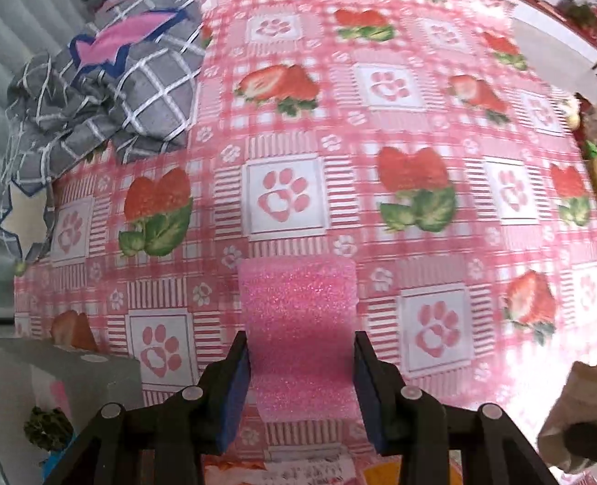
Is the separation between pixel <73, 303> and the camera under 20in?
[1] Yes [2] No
1
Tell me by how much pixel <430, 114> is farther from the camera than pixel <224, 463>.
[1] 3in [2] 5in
1
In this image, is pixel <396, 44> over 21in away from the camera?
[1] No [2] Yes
1
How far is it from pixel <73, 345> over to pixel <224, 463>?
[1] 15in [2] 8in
2
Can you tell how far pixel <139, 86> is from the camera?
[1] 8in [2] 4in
1
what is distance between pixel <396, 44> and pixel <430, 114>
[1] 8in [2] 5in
2
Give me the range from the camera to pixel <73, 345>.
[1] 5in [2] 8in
2
